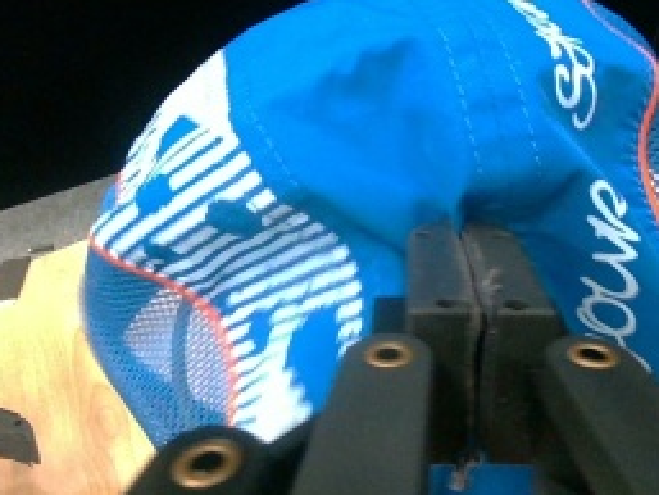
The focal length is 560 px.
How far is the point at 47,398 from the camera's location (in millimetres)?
396

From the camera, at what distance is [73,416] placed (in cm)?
38.3

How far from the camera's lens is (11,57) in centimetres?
104.7

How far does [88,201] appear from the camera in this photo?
4.774 feet

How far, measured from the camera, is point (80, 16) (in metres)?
1.036

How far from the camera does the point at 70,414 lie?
38.4 centimetres

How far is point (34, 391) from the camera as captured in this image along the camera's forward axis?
1.319 feet

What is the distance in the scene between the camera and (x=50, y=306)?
45.7cm

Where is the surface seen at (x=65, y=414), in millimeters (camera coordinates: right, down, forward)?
(-169, 108, 385)

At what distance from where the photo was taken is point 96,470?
354 mm
